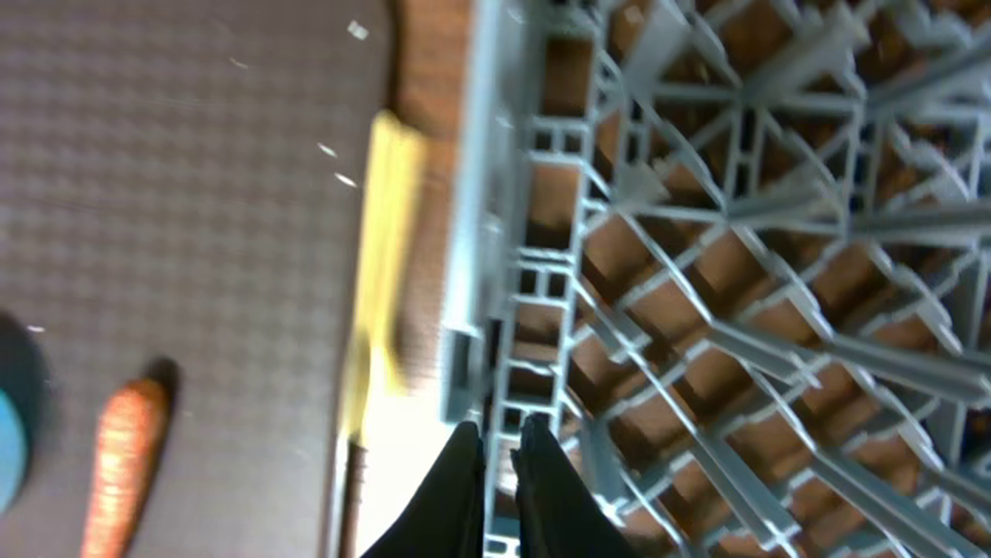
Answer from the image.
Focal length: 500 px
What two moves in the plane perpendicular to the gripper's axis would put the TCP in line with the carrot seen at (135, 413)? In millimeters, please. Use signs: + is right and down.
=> -181, 97
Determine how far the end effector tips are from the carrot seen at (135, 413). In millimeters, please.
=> 242
